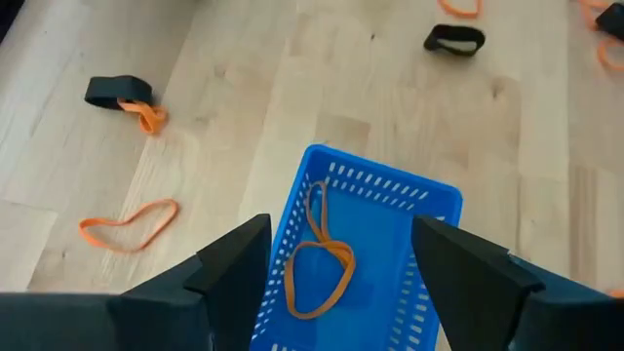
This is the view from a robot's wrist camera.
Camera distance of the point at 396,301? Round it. 0.24 m
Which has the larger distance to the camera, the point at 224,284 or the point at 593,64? The point at 593,64
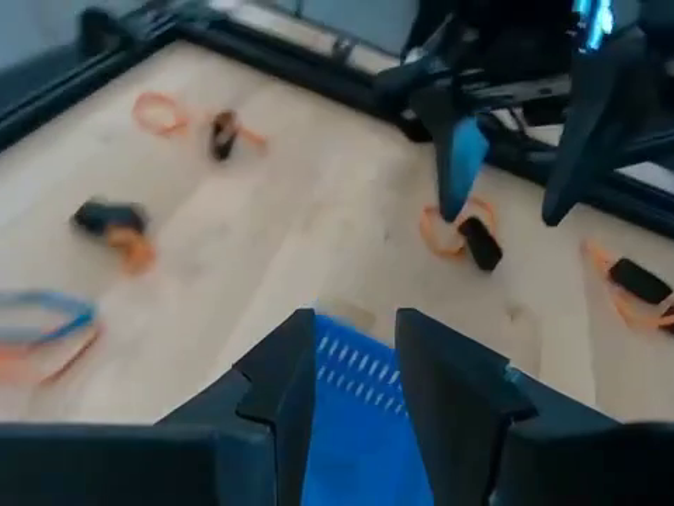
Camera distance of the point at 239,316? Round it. 0.33 m
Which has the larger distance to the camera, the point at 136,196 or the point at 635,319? The point at 635,319
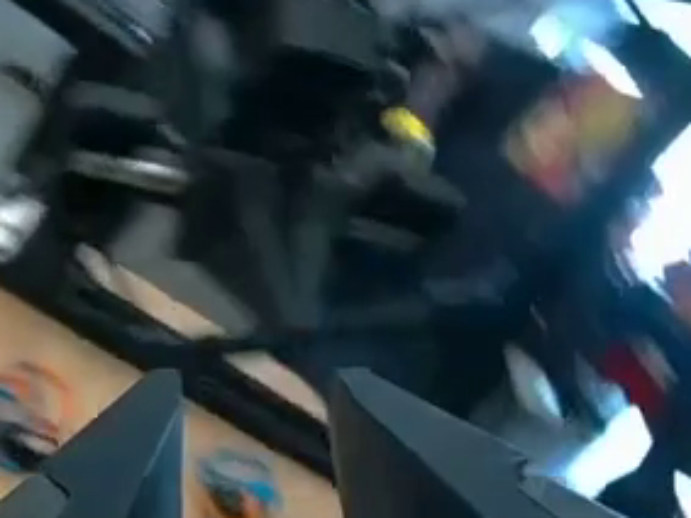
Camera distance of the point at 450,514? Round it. 0.07 m
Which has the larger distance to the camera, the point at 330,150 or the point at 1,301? The point at 1,301
